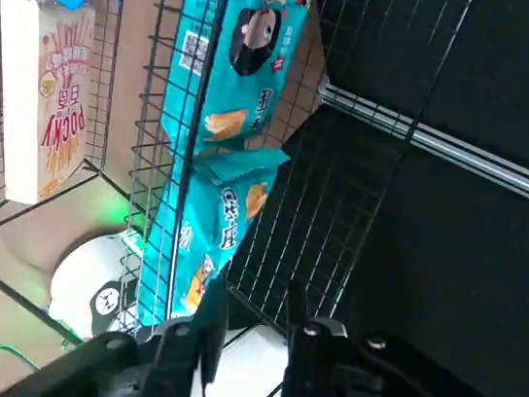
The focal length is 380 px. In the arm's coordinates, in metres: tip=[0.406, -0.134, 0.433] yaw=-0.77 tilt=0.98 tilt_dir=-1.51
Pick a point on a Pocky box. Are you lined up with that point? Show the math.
Pocky box: at (46, 94)
Where the gripper would land if lowered straight down: (38, 105)
Error right in the image ≈ 0.009 m
Error up in the image ≈ 0.003 m
Image right, in the arm's axes = (cos(yaw), sin(yaw)) = (cos(-0.77), sin(-0.77)) = (0.718, -0.696)
Image up, in the arm's axes = (-sin(yaw), cos(yaw)) = (0.696, 0.718)
Move = error right × image right + error up × image up = 0.009 × (0.718, -0.696) + 0.003 × (0.696, 0.718) = (0.009, -0.004) m
New position = tip + move = (0.406, -0.134) + (0.009, -0.004) = (0.415, -0.138) m
Distance to move = √(0.009² + (-0.004)²) = 0.010 m
Lined up (within 0.02 m)? 0.010 < 0.02, so yes
